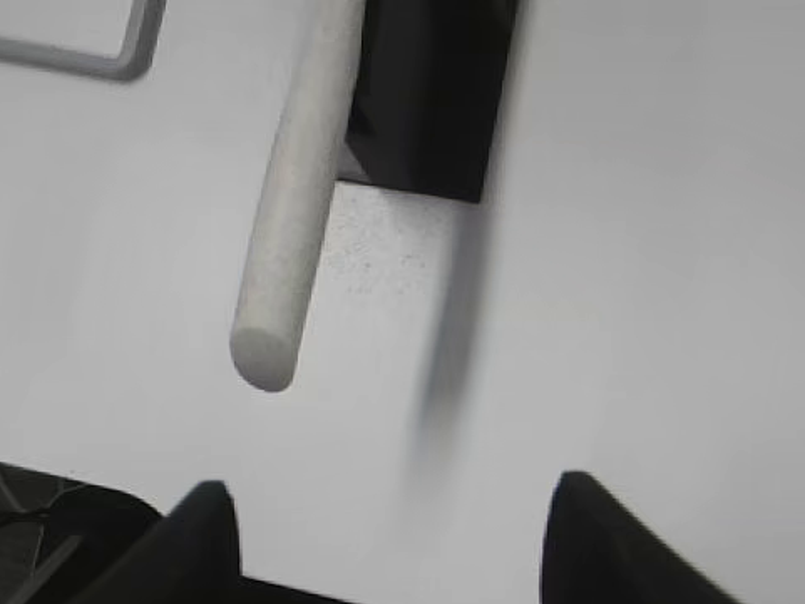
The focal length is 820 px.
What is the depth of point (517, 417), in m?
0.353
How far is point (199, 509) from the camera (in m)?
0.108
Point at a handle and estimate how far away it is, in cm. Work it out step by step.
Pixel: (300, 179)
Edges: (263, 184), (330, 198)
Apparent size = sqrt((330 - 263)**2 + (198 - 184)**2) = 68 px
Real size ~ 1.8 cm
Distance = focal length * real size / apparent size = 820 * 1.8 / 68 = 21.7 cm
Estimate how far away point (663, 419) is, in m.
0.344
